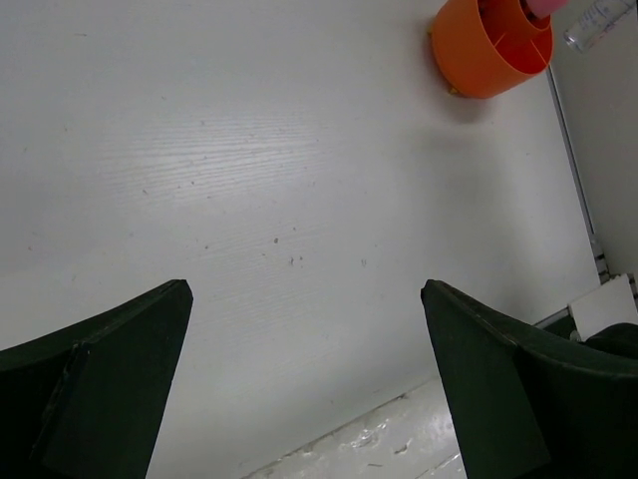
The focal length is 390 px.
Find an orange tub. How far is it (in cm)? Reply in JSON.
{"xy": [481, 64], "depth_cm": 48.1}
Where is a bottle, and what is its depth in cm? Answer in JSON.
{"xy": [596, 22], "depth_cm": 38.2}
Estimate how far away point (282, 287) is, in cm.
39.9
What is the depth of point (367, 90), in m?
0.482
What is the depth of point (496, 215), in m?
0.569
